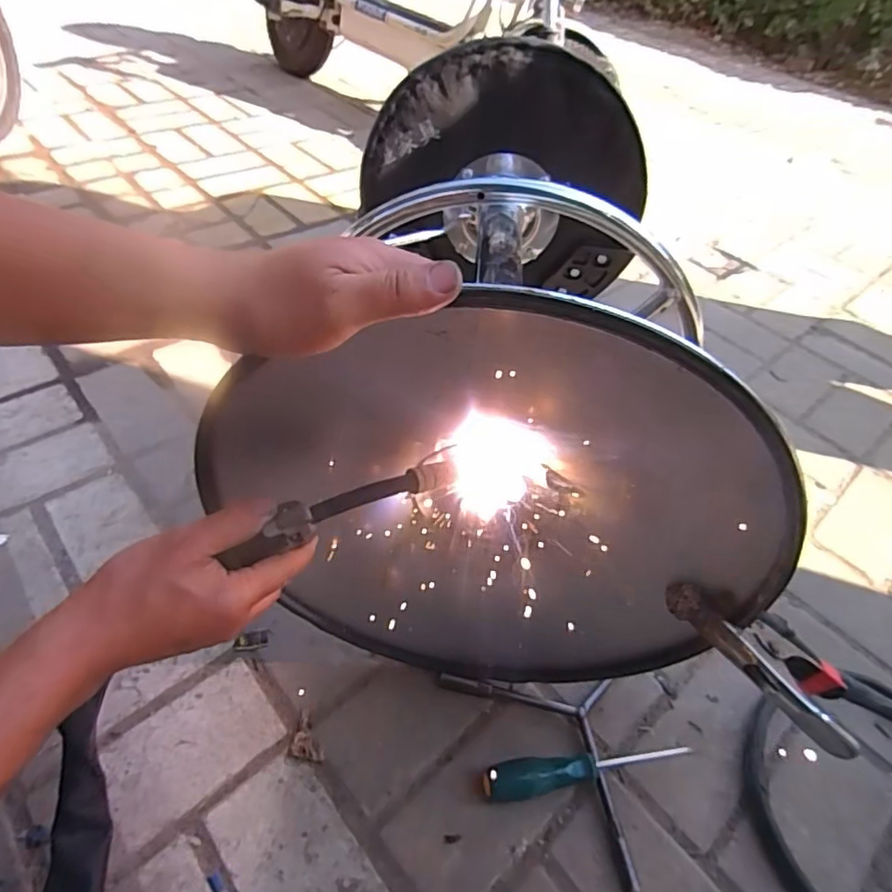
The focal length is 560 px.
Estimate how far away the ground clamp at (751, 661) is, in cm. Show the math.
Opposite edges: (670, 586), (854, 757)
Real size across the line of sight: about 19.0 cm
Size in pixels = sqrt((854 - 670)^2 + (757 - 586)^2) = 251 px
Distance = focal length * real size / size in pixels = 560 * 19.0 / 251 = 42.4 cm
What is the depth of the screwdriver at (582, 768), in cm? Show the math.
Opposite edges: (482, 786), (689, 749)
Real size across the line of sight: about 18.6 cm
Size in pixels = sqrt((689 - 482)^2 + (786 - 749)^2) = 210 px
Distance = focal length * real size / size in pixels = 560 * 18.6 / 210 = 49.6 cm
